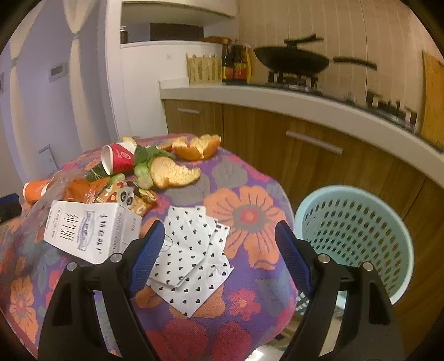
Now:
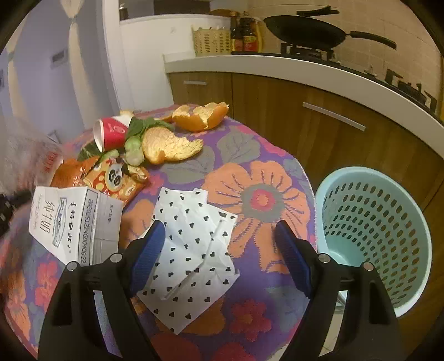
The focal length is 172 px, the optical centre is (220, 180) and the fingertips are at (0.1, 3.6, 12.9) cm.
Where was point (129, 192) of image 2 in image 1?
[140, 211]
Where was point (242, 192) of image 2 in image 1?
[233, 211]
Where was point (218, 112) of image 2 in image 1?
[212, 144]
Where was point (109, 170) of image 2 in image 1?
[120, 192]
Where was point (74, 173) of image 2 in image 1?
[87, 192]
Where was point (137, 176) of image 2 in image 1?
[147, 198]
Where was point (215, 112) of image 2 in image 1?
[209, 144]
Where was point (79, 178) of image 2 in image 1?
[92, 196]
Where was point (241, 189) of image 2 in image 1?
[232, 209]
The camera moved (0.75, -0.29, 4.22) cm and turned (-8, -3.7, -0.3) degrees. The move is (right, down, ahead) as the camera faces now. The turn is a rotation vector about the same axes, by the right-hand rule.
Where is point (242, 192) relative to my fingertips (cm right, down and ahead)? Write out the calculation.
In image 1: (233, 211)
Lens distortion: small
Without the rotation = (233, 211) rotated by (8, 3.7, 0.3) degrees = (244, 187)
Shift in y = 187 − 192 = -5 px, too small to triangulate
Depth by eye ≈ 14.9 cm
Right of the camera = (x − centre x) × depth / focal length = (242 − 220) × 14.9 / 172 = 1.9 cm
Down from the camera = (y − centre y) × depth / focal length = (192 − 180) × 14.9 / 172 = 1.0 cm
Offset = (right, down, depth) − fingertips = (1.9, 1.0, 14.9) − (0.1, 3.6, 12.9) = (1.8, -2.6, 2.0) cm
If I closed now, would that point be between the fingertips? no
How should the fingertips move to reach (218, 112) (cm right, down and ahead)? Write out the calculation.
In image 1: (212, 144)
Lens distortion: small
Without the rotation = (212, 144) rotated by (8, 3.7, 0.3) degrees = (223, 118)
Shift in y = 118 − 112 = 6 px, too small to triangulate
Depth by eye ≈ 22.4 cm
Right of the camera ≈ -0.3 cm
Down from the camera ≈ -9.4 cm
Offset = (right, down, depth) − fingertips = (-0.3, -9.4, 22.4) − (0.1, 3.6, 12.9) = (-0.4, -13.0, 9.5) cm
If I closed now, would that point be between the fingertips? no
